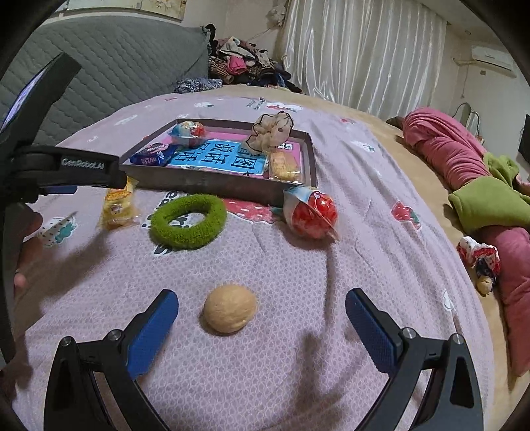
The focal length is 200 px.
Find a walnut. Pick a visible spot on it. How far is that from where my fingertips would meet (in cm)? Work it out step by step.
Where the fingertips would meet: at (265, 287), depth ≈ 12.9 cm
Walnut: at (229, 308), depth ≈ 11.7 cm
Forward = object depth - fingertip depth = 11.7 - 12.9 = -1.2 cm
Right of the fingertips ≈ -2.2 cm
Down from the fingertips ≈ 1.1 cm
Straight-line distance = √(forward² + right² + down²) = √((-1.2)² + (-2.2)² + 1.1²) = 2.7 cm
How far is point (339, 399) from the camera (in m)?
0.10
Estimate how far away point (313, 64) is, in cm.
172.0
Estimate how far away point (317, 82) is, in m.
1.87
